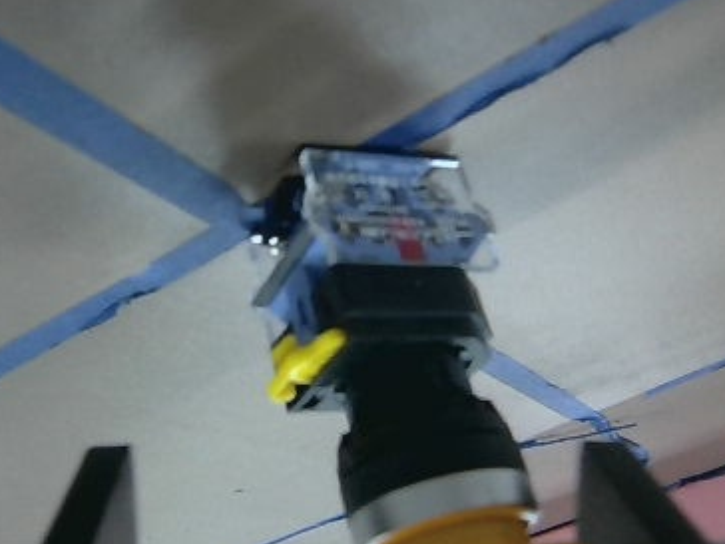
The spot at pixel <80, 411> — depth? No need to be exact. About 23 centimetres
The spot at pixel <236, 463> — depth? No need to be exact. About 31 centimetres
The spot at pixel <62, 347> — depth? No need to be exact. About 20 centimetres
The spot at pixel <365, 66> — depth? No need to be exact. About 15 centimetres
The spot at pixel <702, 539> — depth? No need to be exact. About 12 centimetres
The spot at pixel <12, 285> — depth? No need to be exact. About 17 centimetres
